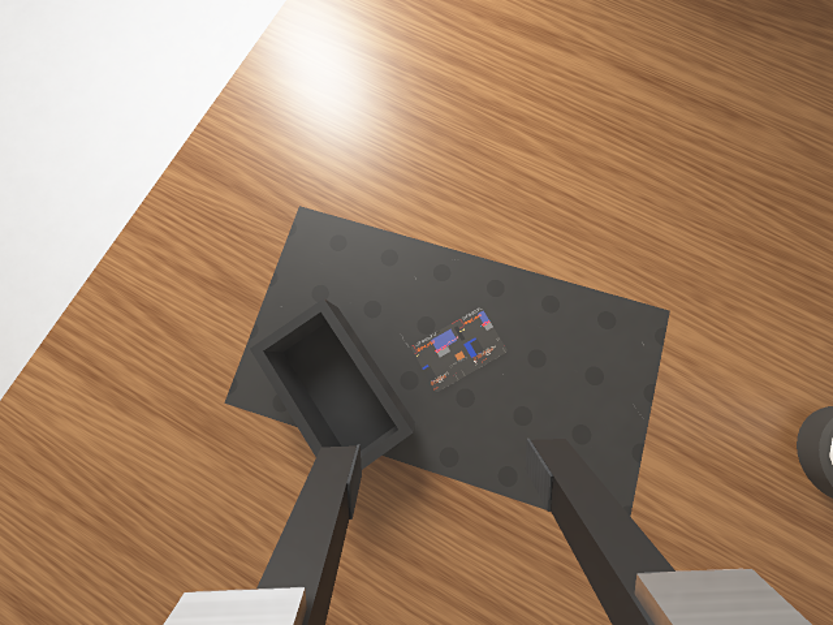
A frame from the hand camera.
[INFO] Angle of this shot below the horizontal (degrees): 81 deg
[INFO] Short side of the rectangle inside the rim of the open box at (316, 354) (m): 0.06 m
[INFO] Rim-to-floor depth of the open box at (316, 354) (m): 0.04 m
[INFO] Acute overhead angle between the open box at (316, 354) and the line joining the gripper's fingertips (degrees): 57 deg
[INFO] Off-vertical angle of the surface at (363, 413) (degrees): 90 deg
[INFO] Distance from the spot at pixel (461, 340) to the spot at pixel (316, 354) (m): 0.15 m
